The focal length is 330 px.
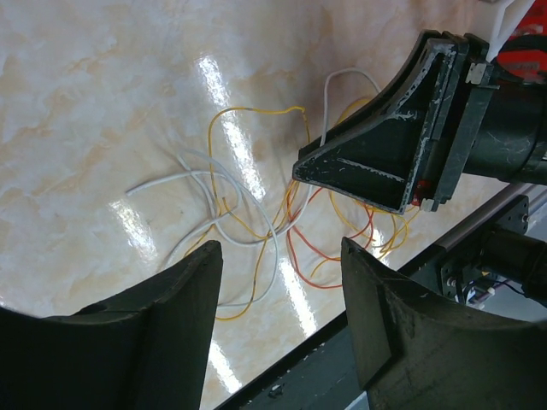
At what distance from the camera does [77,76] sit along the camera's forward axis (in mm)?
189

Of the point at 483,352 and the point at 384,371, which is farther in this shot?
the point at 384,371

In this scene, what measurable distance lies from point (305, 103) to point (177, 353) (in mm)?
224

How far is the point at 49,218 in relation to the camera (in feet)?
0.664

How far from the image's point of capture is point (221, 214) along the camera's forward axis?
0.851 feet

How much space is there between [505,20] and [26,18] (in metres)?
0.243

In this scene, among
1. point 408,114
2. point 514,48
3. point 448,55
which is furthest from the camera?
point 514,48

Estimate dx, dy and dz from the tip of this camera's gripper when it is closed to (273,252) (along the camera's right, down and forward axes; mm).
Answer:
(-4, 22, 147)

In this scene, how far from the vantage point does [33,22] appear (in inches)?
6.85

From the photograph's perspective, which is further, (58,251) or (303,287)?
(303,287)

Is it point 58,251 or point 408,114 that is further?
point 58,251

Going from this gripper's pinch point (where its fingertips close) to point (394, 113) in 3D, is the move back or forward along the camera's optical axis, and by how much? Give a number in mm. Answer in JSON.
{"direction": "forward", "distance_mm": 39}

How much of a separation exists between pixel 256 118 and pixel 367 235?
177 millimetres

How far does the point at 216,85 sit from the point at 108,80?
6.8cm

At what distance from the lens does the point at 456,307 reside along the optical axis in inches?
2.98

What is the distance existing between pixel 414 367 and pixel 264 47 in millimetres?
230

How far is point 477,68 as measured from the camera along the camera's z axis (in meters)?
0.158

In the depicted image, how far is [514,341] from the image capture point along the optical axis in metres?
0.042

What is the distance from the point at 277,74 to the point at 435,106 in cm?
12.2

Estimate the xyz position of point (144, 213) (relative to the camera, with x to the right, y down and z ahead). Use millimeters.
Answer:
(-92, 6, 230)

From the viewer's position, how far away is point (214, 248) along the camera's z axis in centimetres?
13.2

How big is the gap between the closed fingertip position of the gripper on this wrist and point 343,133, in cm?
10.0

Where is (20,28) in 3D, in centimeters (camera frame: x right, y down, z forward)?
(-13.4, -9.2, 17.2)

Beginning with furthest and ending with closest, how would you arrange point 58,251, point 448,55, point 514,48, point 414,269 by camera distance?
point 414,269, point 514,48, point 58,251, point 448,55

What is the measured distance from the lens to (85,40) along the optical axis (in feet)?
0.613

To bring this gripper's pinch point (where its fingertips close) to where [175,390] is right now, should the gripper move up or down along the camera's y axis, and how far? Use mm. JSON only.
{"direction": "down", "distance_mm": 29}

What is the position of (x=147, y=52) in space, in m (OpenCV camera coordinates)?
(-0.080, -0.094, 0.203)
